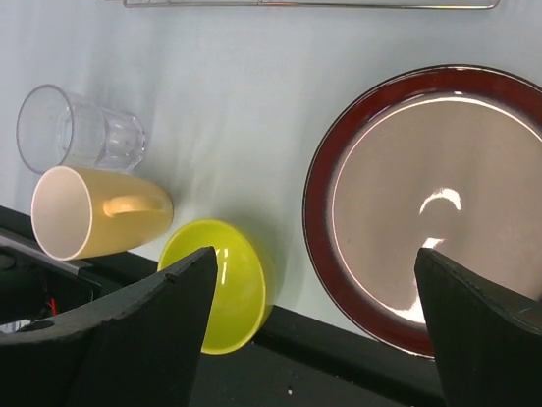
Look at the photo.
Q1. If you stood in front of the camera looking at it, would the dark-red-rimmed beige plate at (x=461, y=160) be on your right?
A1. No.

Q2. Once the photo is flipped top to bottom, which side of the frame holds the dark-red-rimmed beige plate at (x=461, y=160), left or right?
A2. Right.

